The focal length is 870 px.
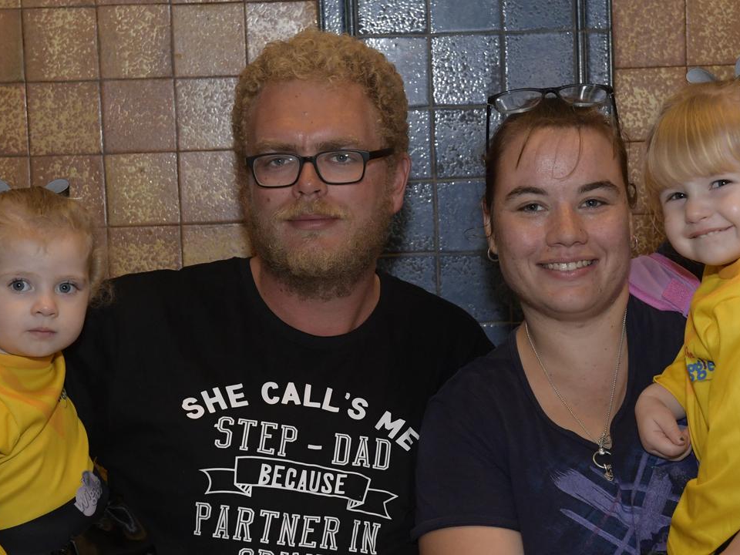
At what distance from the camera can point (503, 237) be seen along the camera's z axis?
5.73 feet

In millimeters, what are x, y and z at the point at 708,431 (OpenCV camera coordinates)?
(593, 270, 1504)

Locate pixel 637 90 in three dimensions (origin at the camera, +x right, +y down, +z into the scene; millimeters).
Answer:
(818, -573, 2635)

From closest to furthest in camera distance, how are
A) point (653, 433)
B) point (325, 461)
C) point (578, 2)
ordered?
point (653, 433), point (325, 461), point (578, 2)

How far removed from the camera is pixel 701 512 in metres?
1.45

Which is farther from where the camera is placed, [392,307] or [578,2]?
[578,2]

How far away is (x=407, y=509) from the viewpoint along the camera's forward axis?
6.30 ft

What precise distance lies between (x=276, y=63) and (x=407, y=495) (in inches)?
41.5

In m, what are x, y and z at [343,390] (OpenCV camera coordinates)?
(-0.06, 0.25, 1.96)

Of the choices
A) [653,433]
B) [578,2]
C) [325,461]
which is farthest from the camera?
[578,2]

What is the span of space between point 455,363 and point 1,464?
3.31ft

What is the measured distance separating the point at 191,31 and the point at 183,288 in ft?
3.19

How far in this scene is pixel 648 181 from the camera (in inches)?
64.2

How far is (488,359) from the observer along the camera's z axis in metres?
1.85

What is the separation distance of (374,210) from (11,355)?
85 cm

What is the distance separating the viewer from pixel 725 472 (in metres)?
1.40

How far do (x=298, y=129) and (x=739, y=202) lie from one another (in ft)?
3.20

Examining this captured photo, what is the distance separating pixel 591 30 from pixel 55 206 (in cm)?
167

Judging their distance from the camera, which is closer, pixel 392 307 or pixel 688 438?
pixel 688 438

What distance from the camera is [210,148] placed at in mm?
2704

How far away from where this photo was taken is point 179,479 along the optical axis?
1914 millimetres

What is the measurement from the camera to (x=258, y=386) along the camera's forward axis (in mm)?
1943

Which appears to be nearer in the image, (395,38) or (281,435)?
(281,435)
